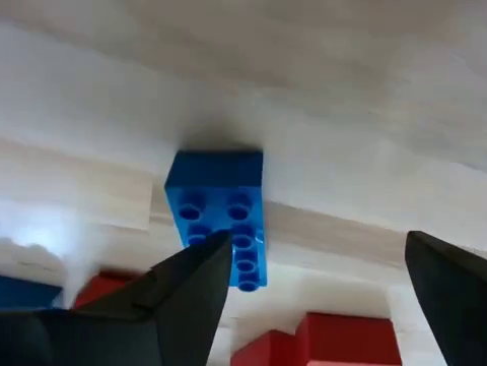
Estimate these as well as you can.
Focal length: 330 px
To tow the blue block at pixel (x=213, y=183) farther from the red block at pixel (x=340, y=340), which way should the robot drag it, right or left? left
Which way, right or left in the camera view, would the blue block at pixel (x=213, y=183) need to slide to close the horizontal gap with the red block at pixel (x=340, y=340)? right
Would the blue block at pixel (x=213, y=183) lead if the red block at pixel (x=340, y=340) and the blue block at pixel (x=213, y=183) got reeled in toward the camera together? yes
